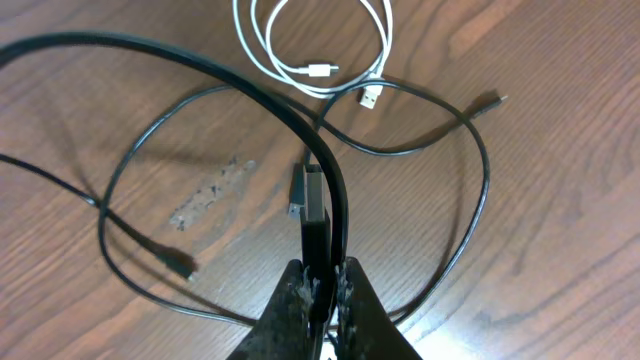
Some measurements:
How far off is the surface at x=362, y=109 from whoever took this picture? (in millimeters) 269
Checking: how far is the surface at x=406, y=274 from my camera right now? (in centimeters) 27.3
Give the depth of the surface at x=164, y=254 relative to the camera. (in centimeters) 25.8
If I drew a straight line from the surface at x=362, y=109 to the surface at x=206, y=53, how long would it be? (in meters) 0.134
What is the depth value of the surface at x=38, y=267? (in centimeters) 25.0
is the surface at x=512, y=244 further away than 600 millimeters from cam no
